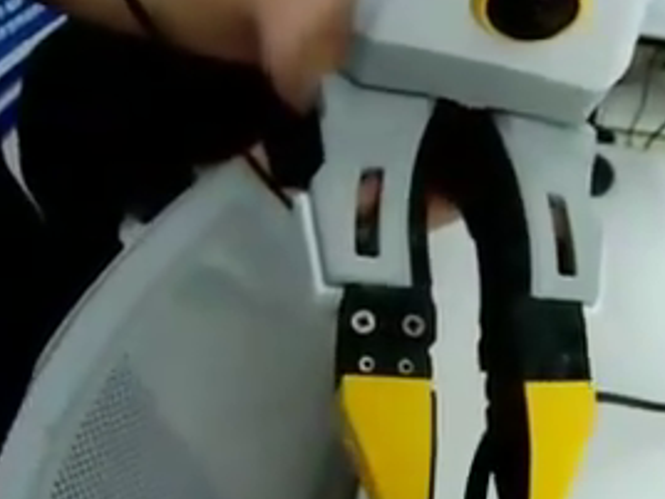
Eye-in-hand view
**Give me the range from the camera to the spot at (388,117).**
Roughly 5.5in.

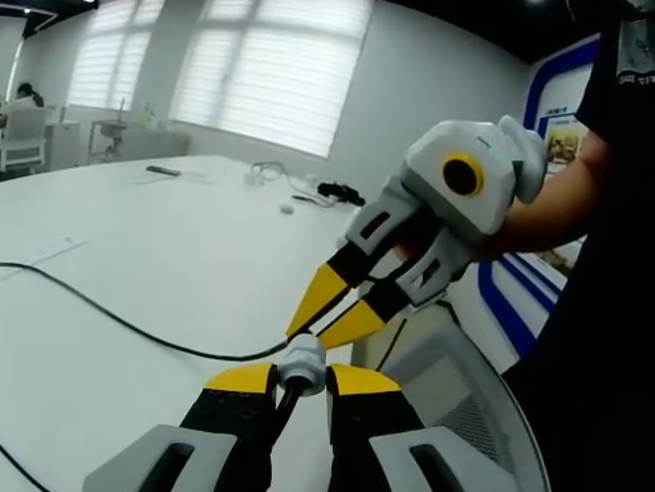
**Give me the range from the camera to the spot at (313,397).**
Roughly 13.4in.

